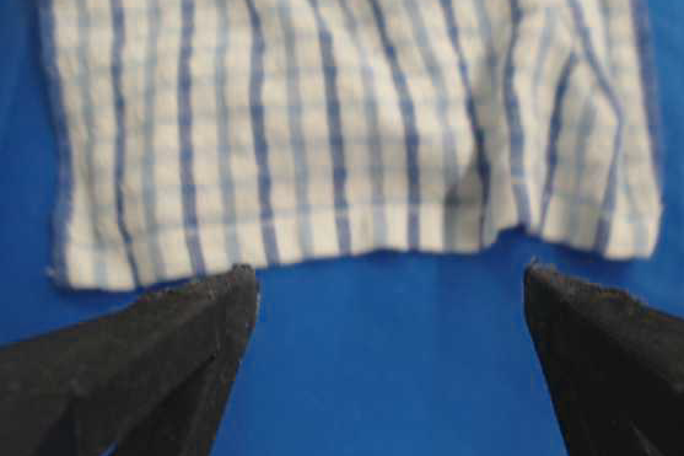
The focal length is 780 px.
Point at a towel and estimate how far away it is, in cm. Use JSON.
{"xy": [356, 116], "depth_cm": 31.2}
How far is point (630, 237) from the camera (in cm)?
29.9
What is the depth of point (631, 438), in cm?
12.9
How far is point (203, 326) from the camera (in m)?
0.133
